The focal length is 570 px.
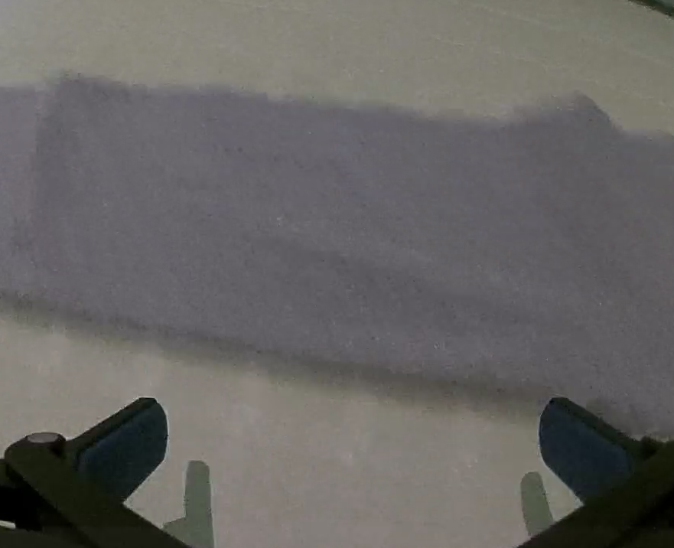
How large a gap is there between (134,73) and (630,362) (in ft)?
0.891

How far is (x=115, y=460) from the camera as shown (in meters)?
0.102

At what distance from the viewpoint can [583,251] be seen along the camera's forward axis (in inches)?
9.04

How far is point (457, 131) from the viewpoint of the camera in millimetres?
263

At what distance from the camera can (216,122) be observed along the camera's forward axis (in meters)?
0.253

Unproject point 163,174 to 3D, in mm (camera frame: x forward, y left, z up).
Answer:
(234, 75, 42)

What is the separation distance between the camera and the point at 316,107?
26.4 centimetres

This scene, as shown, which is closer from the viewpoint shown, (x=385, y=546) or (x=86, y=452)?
(x=86, y=452)

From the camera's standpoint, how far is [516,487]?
0.173 meters

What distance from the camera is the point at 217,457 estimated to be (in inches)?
6.82

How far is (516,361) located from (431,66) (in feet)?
0.560

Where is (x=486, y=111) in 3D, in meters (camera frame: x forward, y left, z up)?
(0.273, -0.076, 0.082)

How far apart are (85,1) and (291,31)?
14.2 cm

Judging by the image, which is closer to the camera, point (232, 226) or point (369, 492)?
point (369, 492)

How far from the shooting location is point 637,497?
0.070 m

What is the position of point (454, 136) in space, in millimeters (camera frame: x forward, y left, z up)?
(261, -56, 65)

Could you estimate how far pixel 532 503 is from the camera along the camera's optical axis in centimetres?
17.0

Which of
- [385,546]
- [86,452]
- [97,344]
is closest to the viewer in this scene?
[86,452]

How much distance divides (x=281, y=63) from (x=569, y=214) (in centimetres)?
16.3

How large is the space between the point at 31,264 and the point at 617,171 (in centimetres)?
27.6

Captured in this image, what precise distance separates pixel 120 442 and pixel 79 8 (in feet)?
1.001

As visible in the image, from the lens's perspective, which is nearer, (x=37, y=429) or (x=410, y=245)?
(x=37, y=429)

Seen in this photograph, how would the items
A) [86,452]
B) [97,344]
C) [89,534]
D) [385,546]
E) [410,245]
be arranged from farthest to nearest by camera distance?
1. [410,245]
2. [97,344]
3. [385,546]
4. [86,452]
5. [89,534]
